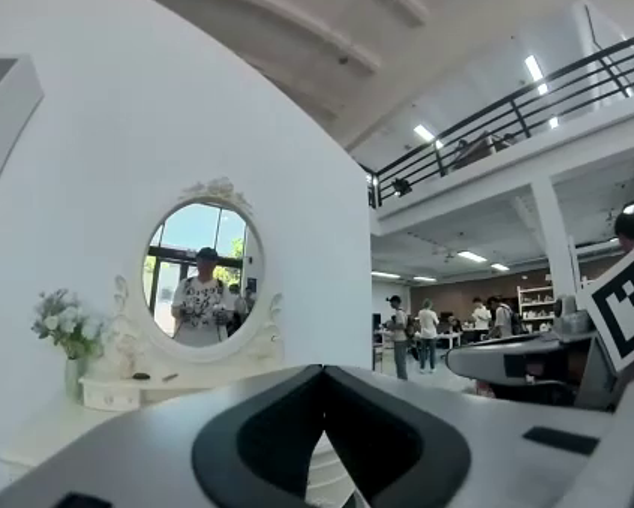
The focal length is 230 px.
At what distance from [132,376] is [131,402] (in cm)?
6.7

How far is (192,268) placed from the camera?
0.616 meters

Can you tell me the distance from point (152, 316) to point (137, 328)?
0.050 m

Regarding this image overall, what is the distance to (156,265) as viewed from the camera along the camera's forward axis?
1.792ft

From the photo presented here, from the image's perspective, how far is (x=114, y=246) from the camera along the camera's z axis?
47.9 cm

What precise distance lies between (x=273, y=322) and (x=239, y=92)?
0.924m

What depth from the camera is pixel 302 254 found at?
0.839 m

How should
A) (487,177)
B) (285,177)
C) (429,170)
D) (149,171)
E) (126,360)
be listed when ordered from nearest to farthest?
(126,360) < (149,171) < (285,177) < (487,177) < (429,170)

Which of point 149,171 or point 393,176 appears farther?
point 393,176

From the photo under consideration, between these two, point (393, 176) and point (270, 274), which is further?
point (393, 176)

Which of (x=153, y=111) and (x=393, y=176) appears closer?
(x=153, y=111)

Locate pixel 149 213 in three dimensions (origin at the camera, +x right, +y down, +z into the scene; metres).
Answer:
(-0.465, -0.114, 0.542)

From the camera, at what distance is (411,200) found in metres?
3.332

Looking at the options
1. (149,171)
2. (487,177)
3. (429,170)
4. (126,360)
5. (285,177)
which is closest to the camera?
(126,360)

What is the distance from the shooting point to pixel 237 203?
0.713m

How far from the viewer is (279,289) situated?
750 mm

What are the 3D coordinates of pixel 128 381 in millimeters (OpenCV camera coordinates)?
(-471, 316, 422)

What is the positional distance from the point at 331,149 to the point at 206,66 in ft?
2.261

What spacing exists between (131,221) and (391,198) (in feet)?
12.420

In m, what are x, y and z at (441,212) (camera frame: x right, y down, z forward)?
(1.816, -0.620, 3.031)

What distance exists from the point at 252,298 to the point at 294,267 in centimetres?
18.6

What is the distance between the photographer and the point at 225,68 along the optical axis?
2.575 ft

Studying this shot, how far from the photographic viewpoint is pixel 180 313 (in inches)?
22.33
